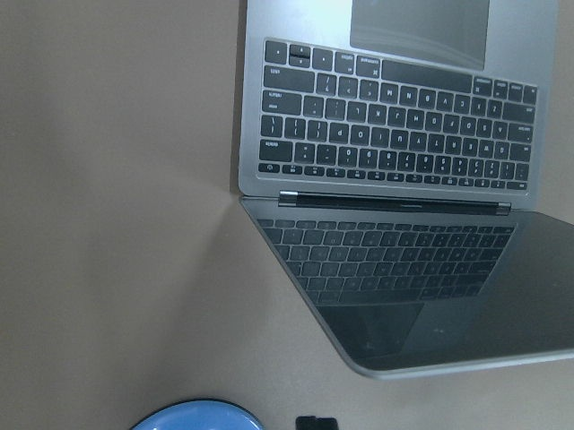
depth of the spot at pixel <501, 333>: 170 mm
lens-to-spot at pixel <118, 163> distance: 295 mm
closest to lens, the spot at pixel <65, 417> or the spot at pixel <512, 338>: The spot at pixel <512, 338>
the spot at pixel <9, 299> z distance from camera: 282 mm
